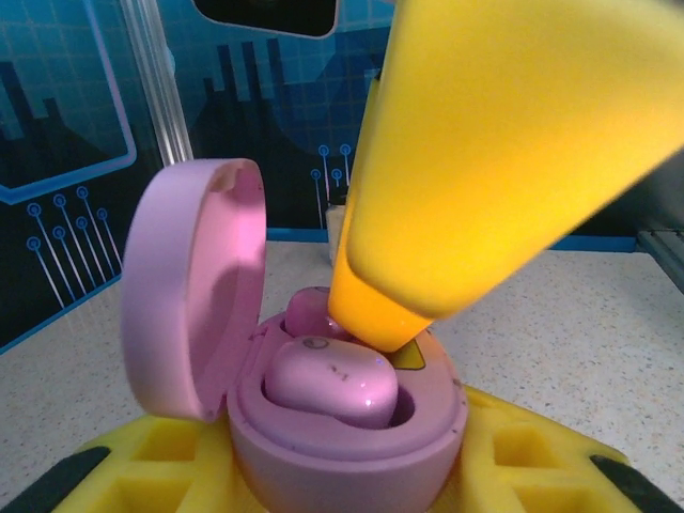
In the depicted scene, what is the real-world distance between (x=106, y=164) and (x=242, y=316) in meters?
0.65

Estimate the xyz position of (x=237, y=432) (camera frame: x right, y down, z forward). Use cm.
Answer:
(-1.4, 2.4, 5.7)

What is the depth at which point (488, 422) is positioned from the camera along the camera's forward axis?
67 millimetres

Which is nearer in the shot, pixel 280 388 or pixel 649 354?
pixel 280 388

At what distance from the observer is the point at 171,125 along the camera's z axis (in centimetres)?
70.8

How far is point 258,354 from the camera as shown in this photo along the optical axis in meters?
0.07

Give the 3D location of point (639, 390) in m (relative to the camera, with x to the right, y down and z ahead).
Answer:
(0.230, 0.104, 0.317)

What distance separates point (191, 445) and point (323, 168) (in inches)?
25.19

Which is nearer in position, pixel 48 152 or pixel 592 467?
pixel 592 467

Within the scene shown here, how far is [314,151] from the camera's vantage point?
67.4cm

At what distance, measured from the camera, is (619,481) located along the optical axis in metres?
0.06

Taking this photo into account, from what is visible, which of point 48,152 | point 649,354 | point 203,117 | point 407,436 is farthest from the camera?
point 203,117

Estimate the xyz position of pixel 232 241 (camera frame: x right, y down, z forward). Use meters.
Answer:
(-0.022, -0.003, 0.085)

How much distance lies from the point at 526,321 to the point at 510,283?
0.08 m

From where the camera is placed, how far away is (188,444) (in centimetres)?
6.7

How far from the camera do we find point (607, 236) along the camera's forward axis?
0.59 metres

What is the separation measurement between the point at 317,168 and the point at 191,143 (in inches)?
9.39

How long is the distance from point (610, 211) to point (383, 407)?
640 millimetres

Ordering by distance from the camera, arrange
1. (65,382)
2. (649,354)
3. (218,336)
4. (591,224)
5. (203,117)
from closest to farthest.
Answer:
(218,336) < (649,354) < (65,382) < (591,224) < (203,117)

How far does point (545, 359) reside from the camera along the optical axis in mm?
361

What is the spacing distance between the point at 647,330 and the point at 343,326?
1.370ft

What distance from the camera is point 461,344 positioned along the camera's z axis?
1.285ft

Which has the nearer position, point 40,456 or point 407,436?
point 407,436
